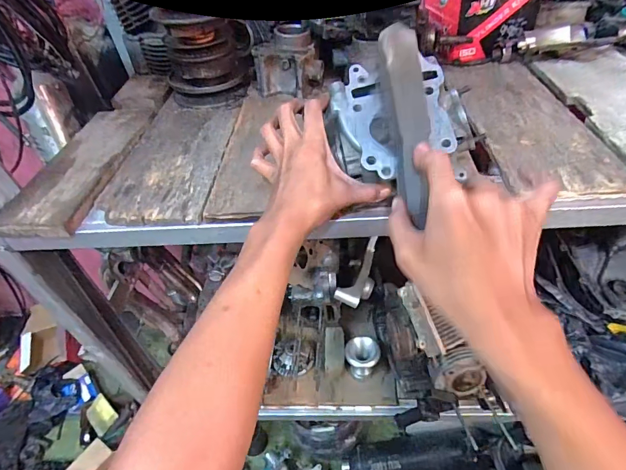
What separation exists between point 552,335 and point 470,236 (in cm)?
7.8

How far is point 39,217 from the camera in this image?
0.497 metres

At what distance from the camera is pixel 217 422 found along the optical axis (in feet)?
0.856

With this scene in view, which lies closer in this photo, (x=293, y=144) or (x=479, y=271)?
(x=479, y=271)

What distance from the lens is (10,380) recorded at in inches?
60.56

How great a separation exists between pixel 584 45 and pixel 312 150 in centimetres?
61.1

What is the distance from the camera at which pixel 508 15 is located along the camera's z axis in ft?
2.415

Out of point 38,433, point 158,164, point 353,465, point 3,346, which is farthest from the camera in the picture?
point 3,346

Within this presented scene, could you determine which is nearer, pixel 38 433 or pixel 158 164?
pixel 158 164

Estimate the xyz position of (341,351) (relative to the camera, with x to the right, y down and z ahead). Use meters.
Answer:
(0.067, 0.275, 0.943)

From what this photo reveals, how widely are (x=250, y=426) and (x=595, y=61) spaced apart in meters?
0.812

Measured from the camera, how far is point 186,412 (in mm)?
251

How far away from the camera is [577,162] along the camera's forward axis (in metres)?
0.503

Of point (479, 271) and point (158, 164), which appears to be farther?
point (158, 164)

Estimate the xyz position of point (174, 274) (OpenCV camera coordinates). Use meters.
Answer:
(-0.377, 0.108, 1.093)

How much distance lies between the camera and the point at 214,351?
0.288 m

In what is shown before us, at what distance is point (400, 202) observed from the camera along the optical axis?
0.327m

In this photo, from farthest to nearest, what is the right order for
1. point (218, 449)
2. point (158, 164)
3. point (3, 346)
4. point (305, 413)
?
point (3, 346), point (305, 413), point (158, 164), point (218, 449)

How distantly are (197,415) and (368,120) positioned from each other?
12.00 inches

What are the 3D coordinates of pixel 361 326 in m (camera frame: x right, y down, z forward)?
(0.121, 0.227, 0.992)

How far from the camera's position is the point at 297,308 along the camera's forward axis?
0.921m

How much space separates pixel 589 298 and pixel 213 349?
0.901 m

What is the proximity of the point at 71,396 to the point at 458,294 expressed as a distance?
1.550 m
